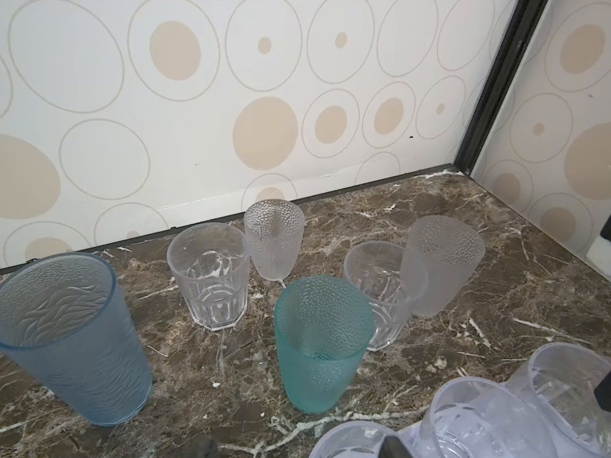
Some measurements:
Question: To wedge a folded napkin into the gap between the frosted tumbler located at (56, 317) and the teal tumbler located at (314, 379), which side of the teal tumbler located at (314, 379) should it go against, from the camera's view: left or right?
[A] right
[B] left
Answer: B

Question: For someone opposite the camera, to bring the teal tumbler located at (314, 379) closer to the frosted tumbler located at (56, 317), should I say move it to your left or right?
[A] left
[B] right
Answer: B

